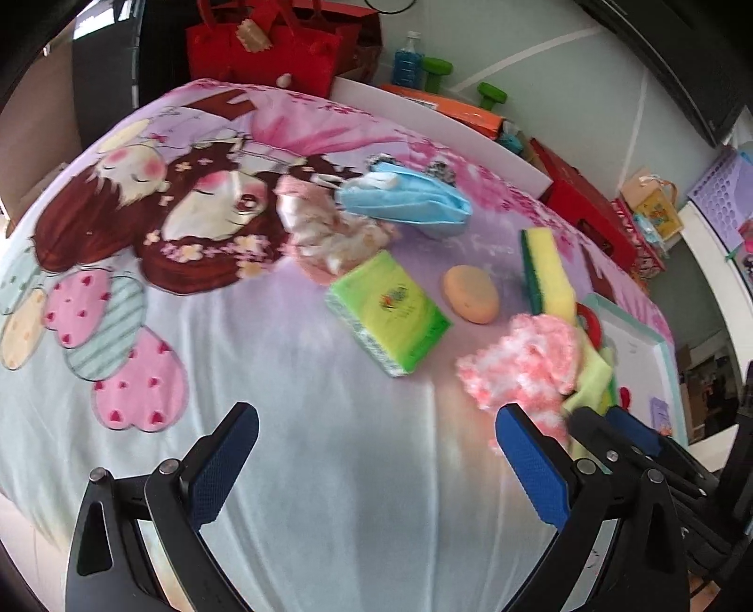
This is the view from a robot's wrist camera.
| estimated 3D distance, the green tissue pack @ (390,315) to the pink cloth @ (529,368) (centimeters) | 8.8 |
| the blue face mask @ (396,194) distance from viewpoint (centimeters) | 17.7 |
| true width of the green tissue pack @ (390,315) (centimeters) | 6.3 |
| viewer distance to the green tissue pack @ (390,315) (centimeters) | 15.9 |
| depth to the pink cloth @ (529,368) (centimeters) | 15.1 |
